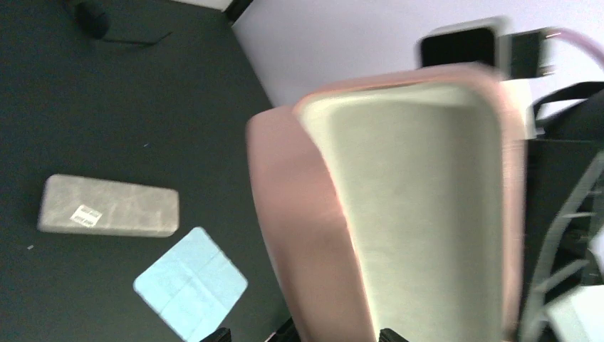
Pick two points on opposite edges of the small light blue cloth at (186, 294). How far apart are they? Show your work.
Real size ~ 13.2 cm
Edges: (161, 317), (227, 259)
Size in the image = sqrt((227 - 161)**2 + (317 - 259)**2) = 88 px
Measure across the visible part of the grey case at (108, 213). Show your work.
Real size ~ 7.0 cm
Edges: (107, 234), (110, 181)
Size in the image = sqrt((110 - 107)**2 + (234 - 181)**2) = 53 px
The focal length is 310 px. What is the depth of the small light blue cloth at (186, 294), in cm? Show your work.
Depth = focal length * real size / size in the image = 310 * 13.2 / 88 = 46.5 cm
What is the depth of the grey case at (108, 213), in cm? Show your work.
Depth = focal length * real size / size in the image = 310 * 7.0 / 53 = 40.9 cm
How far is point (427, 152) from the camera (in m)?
0.09
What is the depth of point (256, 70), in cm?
86.2
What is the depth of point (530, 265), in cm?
11.1
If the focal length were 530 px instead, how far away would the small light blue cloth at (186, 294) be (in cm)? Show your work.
Depth = focal length * real size / size in the image = 530 * 13.2 / 88 = 79.5 cm
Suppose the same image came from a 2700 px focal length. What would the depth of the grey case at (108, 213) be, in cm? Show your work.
Depth = focal length * real size / size in the image = 2700 * 7.0 / 53 = 356.6 cm
